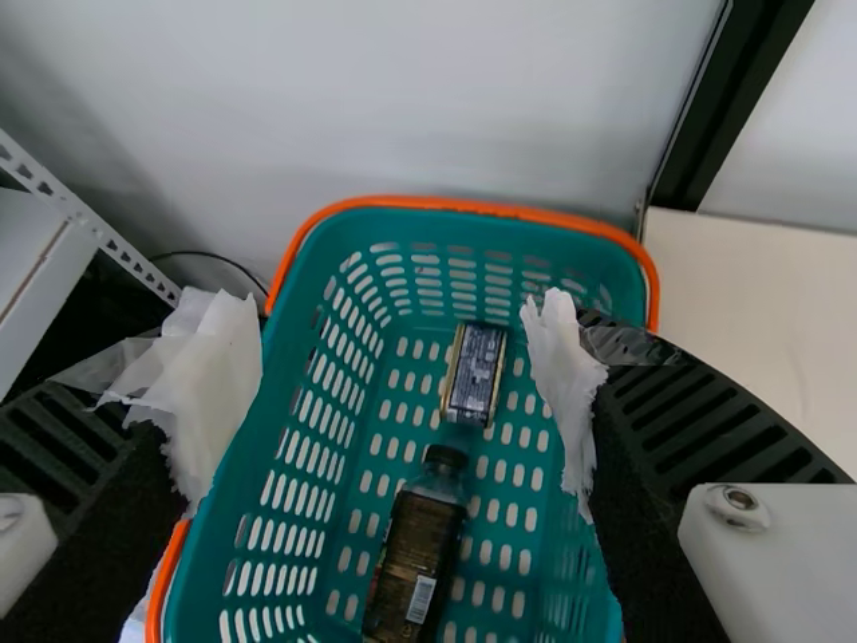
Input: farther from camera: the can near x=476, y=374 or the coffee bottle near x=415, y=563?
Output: The can
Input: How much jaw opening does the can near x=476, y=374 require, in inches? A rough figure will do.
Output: 2 in
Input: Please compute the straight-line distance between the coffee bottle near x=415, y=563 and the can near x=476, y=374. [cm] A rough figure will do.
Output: 17 cm
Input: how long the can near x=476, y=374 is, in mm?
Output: 99 mm
